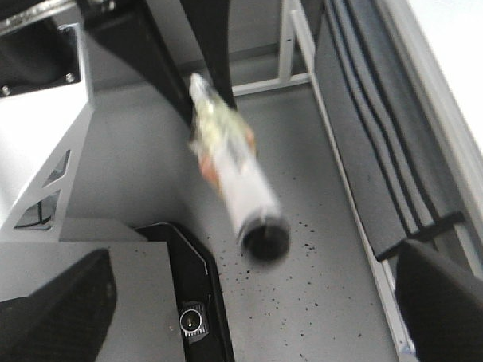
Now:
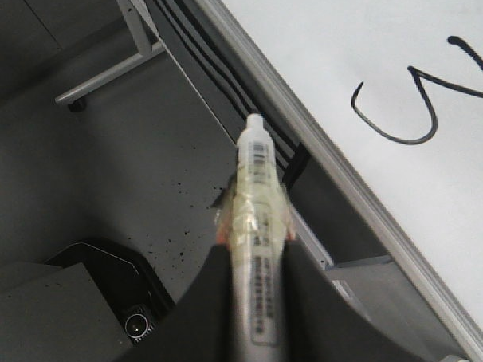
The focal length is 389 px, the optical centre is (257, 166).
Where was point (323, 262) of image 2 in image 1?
[401, 344]
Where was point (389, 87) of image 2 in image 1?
out of view
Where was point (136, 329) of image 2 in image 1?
[190, 324]
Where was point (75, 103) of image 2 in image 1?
hidden
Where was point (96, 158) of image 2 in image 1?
hidden
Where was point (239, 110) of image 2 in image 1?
[378, 159]
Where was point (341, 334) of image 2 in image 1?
on the gripper
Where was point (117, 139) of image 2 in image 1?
hidden
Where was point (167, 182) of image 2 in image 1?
hidden
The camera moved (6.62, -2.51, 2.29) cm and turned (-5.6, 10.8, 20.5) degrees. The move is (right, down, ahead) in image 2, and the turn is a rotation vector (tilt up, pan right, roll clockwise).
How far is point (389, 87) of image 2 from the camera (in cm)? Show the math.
In image 1: out of view, so can't triangulate
Depth by eye ≈ 24.0 cm
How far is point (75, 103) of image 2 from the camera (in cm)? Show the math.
In image 1: hidden, so can't triangulate
Depth by eye ≈ 117.8 cm
